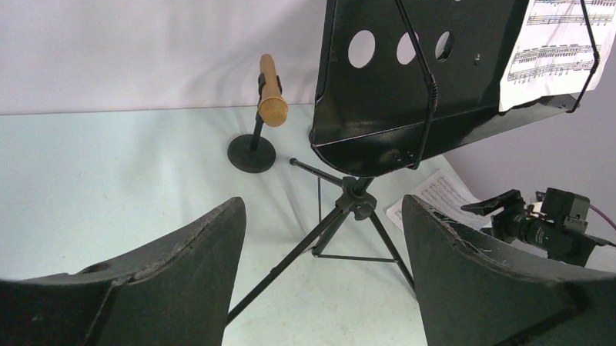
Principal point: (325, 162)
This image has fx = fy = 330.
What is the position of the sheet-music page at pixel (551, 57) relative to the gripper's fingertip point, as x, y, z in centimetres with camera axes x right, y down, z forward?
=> (25.4, -13.6, 21.6)
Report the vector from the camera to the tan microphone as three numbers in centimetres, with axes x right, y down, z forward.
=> (-8.8, -9.2, 55.0)
